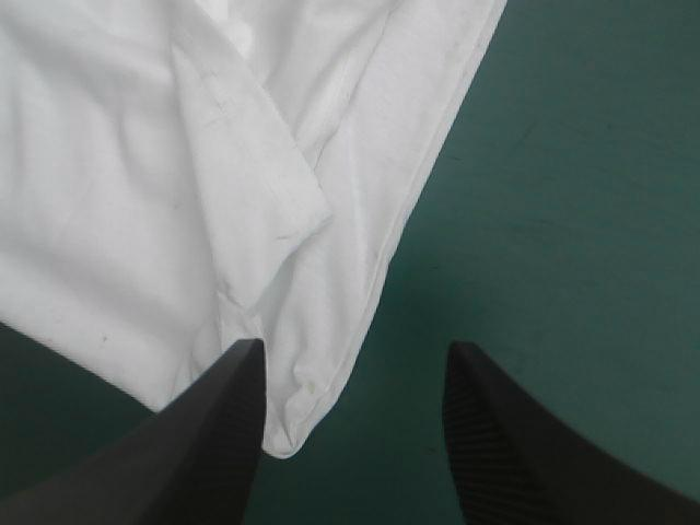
> Along the direction of approach, how far does the fabric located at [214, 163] lie ahead of the tips?
162 millimetres forward.
> Would lining up on the fabric mean heading right?
no
> I'd like to know the vertical offset, gripper frame, from my fingers' line to the fabric.
Approximately 12 millimetres up.
